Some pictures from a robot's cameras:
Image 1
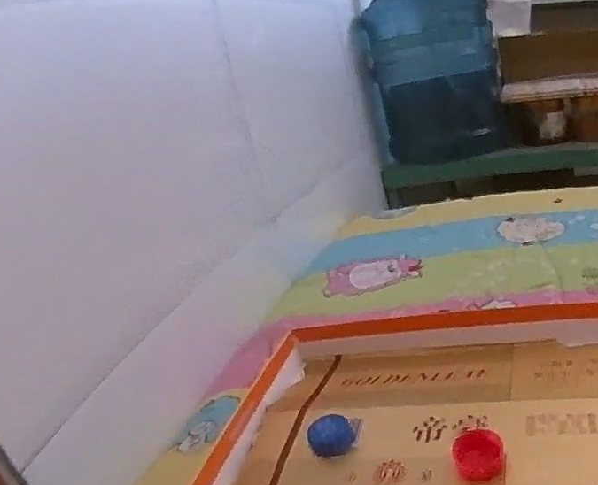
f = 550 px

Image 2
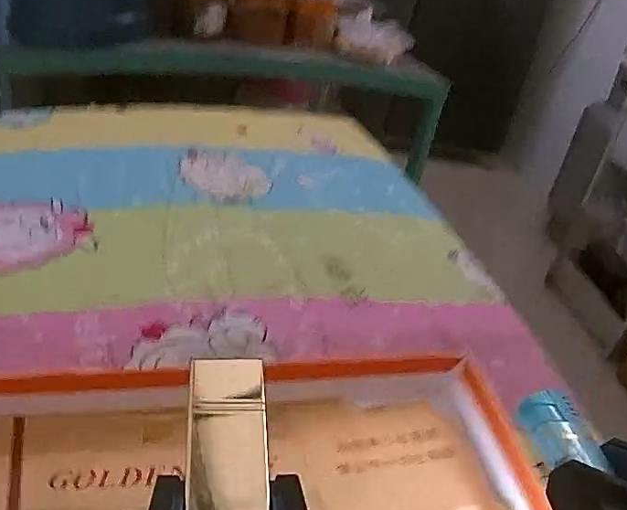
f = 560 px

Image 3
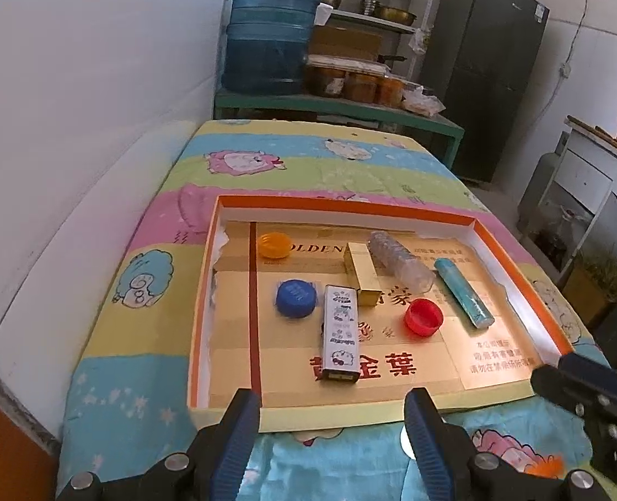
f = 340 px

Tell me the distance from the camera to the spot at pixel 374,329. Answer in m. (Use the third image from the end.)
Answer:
The spot at pixel 374,329 sits about 0.446m away.
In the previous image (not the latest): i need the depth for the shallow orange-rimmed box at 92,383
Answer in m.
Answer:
0.260m.
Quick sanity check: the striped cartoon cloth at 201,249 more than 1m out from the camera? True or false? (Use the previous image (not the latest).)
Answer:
false
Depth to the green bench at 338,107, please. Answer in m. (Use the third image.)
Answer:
It's about 0.979m away.
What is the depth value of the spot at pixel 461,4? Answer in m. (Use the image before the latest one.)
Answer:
Somewhere near 1.884m.
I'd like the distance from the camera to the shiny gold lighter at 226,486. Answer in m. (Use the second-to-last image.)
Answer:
That's 0.111m.
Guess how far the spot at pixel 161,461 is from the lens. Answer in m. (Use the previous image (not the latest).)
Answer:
Depth: 0.259m.
